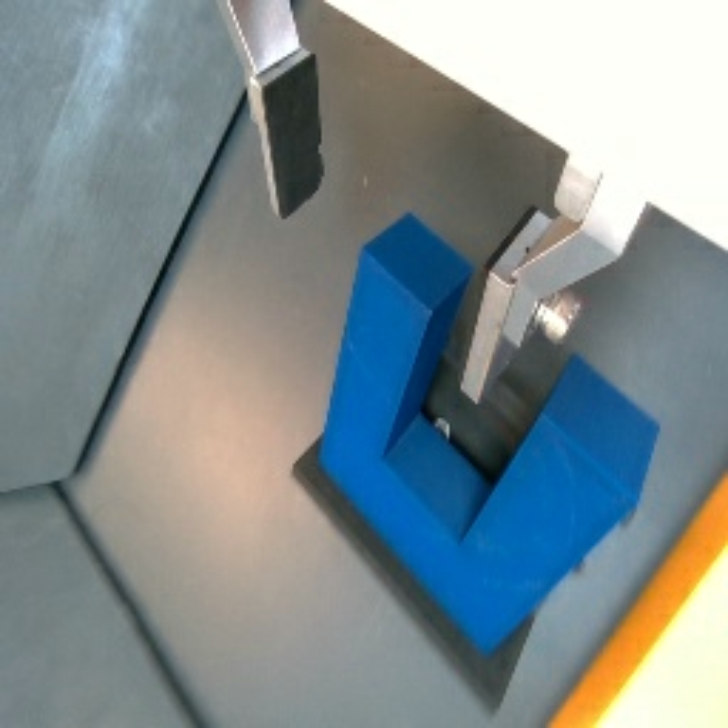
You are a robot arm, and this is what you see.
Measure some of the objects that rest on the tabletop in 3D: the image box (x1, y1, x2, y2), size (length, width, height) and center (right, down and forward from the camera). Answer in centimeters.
blue U-shaped block: [321, 216, 657, 654], [9.8, 9.3, 9.3], [3.6, 2.6, 18.3] cm

